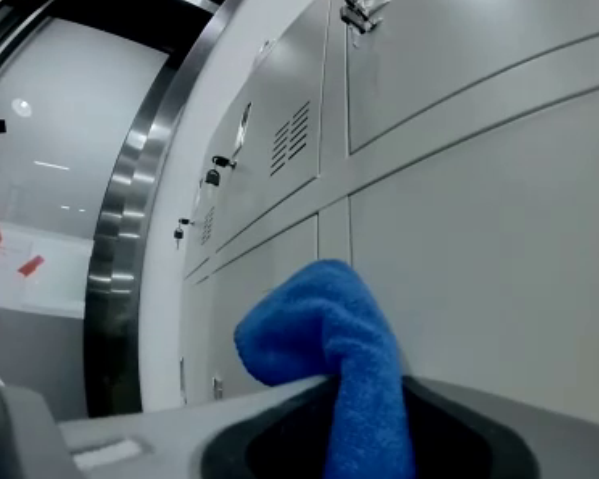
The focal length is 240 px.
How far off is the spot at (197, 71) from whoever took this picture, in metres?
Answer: ~0.886 metres.
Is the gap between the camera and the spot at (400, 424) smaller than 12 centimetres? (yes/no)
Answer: Yes.
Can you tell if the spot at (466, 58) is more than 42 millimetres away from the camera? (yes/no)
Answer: Yes.
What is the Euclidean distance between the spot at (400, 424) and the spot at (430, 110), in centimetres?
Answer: ~15.9 centimetres.
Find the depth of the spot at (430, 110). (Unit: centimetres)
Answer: ~11.9 centimetres.
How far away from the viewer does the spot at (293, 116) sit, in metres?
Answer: ~0.273 metres.
